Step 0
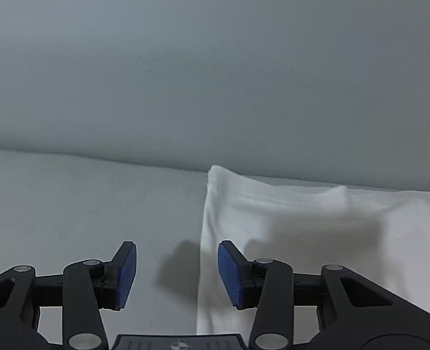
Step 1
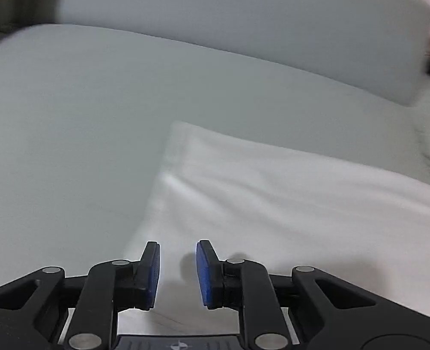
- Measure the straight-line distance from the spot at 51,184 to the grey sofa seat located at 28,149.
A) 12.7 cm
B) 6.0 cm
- B)
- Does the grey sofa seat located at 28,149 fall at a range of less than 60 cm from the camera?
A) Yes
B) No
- A)
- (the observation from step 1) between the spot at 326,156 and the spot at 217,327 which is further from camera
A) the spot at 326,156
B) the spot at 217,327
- A)
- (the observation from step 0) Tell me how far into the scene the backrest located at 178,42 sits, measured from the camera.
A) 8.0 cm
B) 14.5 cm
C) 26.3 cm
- C)
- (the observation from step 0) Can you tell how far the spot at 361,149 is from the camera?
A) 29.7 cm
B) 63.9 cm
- A)
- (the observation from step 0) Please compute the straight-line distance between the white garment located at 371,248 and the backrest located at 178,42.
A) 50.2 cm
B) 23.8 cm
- B)
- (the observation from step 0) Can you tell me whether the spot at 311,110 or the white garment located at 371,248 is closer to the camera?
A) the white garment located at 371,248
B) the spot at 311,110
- A)
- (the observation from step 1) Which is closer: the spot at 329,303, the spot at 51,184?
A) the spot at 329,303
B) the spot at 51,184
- A)
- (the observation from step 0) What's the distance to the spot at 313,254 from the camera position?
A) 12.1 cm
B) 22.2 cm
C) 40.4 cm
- B)
